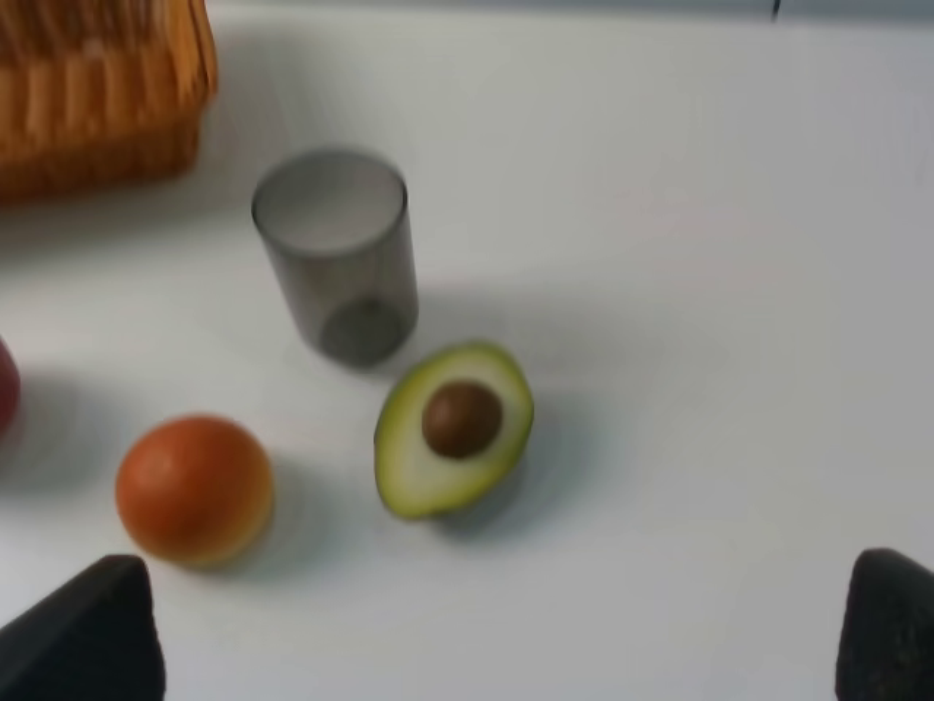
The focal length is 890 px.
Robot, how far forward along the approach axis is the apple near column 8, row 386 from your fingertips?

28.7cm or so.

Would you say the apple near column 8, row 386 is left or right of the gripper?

Should be left.

